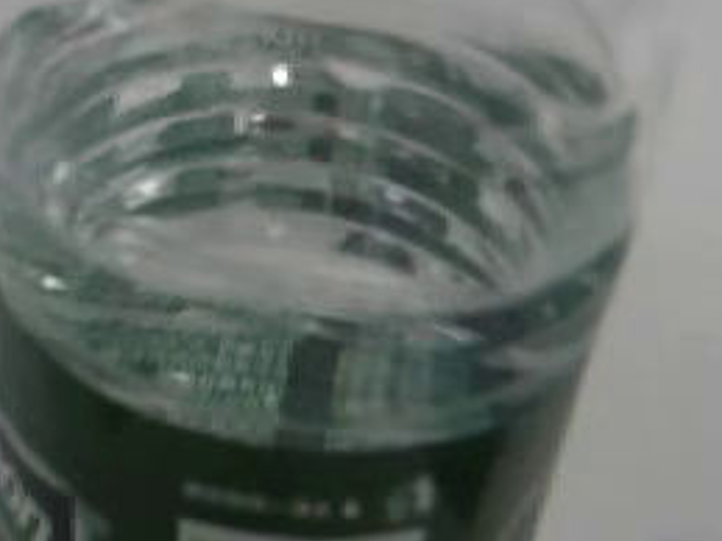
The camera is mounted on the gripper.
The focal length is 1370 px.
Q: What is the distance between the camera and point [592, 380] in mm? Number only.
A: 237
Q: What is the distance between the camera and point [692, 227] in mm? Number only.
A: 277
Q: What is the distance between the camera and point [118, 492] in mm? Number only.
A: 117
